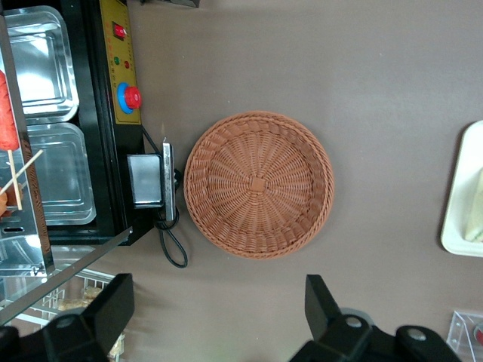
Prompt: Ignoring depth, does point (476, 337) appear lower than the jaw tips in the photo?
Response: yes

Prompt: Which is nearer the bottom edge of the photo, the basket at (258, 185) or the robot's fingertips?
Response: the robot's fingertips

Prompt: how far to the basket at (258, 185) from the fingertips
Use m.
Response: 0.443

